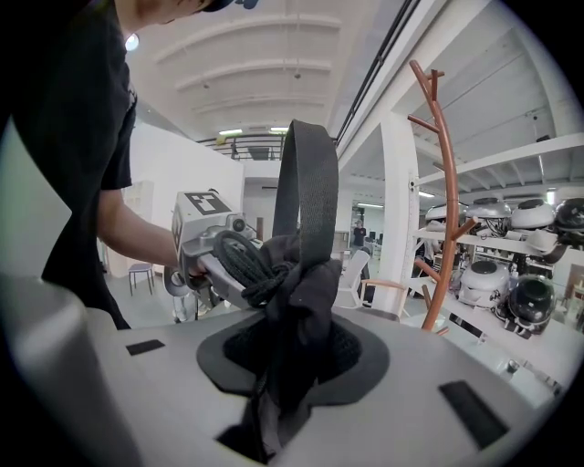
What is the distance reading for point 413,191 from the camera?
105.4 centimetres

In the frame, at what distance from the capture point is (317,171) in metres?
0.089

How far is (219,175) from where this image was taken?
6.319 ft

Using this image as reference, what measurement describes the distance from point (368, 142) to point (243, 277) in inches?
98.53

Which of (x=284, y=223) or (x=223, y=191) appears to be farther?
(x=223, y=191)

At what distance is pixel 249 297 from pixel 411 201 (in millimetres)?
1587

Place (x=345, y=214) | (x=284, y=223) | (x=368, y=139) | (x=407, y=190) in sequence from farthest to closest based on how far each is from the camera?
(x=345, y=214)
(x=368, y=139)
(x=407, y=190)
(x=284, y=223)

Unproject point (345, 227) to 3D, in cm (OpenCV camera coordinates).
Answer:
(190.7, -24.0, 483.2)

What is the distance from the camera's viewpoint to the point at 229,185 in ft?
6.685

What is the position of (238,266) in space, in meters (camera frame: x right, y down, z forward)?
(-0.044, 0.027, 0.108)

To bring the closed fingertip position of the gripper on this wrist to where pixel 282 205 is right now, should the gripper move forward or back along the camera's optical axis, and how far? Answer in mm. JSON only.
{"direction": "forward", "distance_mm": 32}

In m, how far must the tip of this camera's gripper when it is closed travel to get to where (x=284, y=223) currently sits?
0.072

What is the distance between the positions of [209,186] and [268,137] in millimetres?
3145

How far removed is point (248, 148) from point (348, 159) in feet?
9.952

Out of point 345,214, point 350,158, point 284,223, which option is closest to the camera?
point 284,223

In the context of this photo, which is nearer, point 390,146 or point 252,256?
point 252,256

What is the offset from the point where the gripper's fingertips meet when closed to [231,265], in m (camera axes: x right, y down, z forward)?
(-0.044, -0.027, 0.001)

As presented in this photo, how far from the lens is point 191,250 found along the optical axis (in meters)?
0.145

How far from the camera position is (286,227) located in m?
0.140

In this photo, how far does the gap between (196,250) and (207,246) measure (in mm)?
14

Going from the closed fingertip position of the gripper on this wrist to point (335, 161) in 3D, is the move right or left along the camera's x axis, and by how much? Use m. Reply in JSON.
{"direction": "right", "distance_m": 0.039}

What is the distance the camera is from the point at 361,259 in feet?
4.901

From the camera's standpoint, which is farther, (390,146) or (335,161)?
(390,146)

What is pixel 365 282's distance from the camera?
1.307 metres

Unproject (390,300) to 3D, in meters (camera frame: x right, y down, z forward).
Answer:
(1.030, 0.704, 1.206)

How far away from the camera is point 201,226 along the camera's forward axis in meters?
0.162

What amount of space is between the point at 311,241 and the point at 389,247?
1572mm
